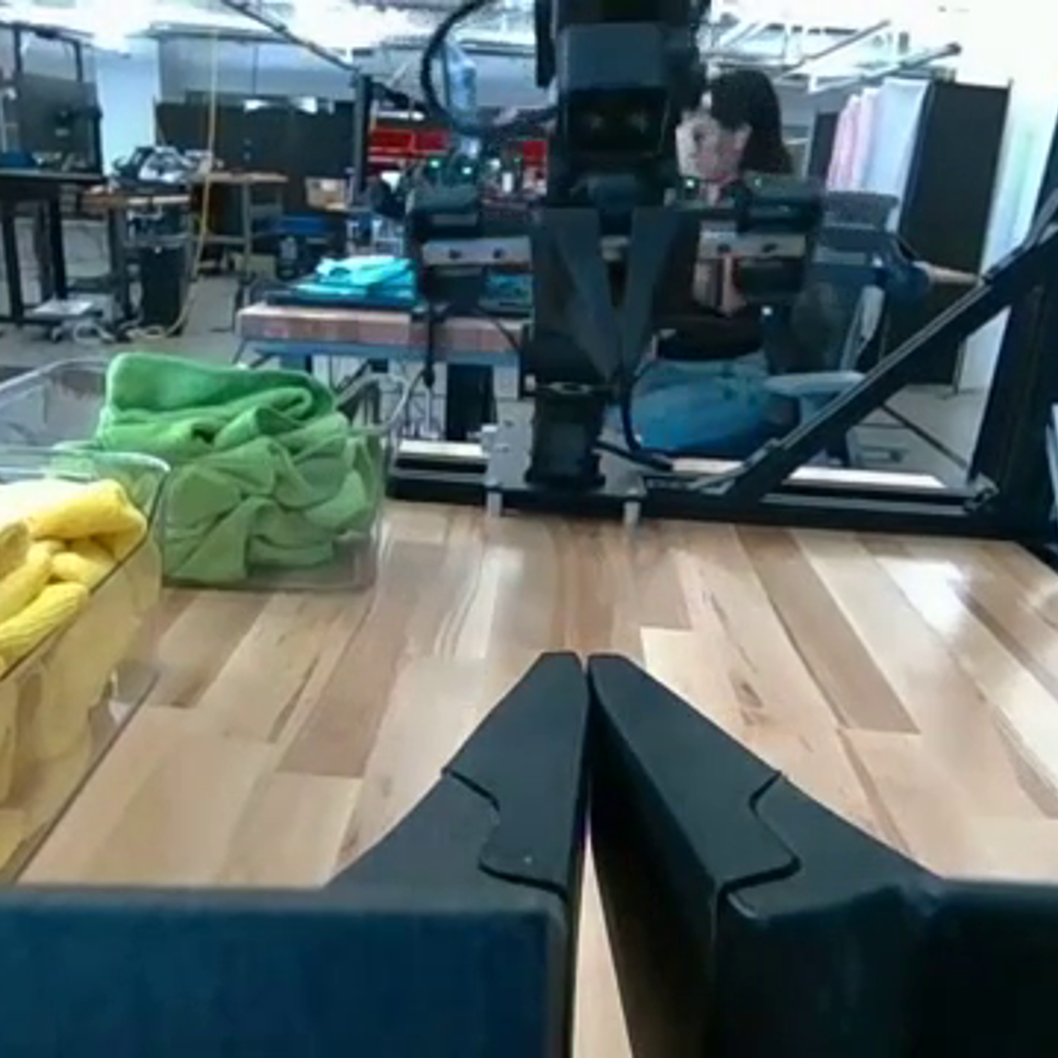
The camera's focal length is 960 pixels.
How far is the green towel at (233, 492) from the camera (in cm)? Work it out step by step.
Physical size: about 13.5 cm
Endpoints: (222, 583), (250, 370)
Size in the image = sqrt((250 - 222)^2 + (583 - 370)^2) = 215 px
Distance = focal length * physical size / size in the image = 960 * 13.5 / 215 = 60.3 cm
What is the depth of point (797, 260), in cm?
43.6
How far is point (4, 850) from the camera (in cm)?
35.1
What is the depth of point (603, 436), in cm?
80.2
